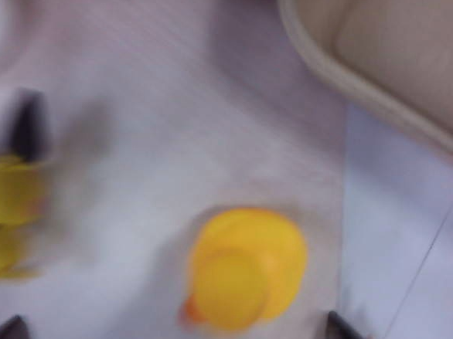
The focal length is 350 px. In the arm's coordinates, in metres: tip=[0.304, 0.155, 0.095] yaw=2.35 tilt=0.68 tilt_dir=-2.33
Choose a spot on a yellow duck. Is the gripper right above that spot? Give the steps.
Yellow duck: pixel (249, 252)
Where the gripper would land: (188, 296)
Gap right in the image ~ 0.023 m
Gap up in the image ~ 0.016 m
Image right, in the arm's axes = (cos(yaw), sin(yaw)) = (cos(2.35), sin(2.35)) = (-0.703, 0.711)
Image up, in the arm's axes = (-sin(yaw), cos(yaw)) = (-0.711, -0.703)
Move = gap right * image right + gap up * image up = 0.023 * (-0.703, 0.711) + 0.016 * (-0.711, -0.703) = (-0.028, 0.005) m
Target = tip + move = (0.304, 0.155) + (-0.028, 0.005) = (0.276, 0.160) m
Distance to move = sqrt((-0.028)**2 + 0.005**2) = 0.028 m
Lined up (within 0.02 m)? 0.028 >= 0.02, so no
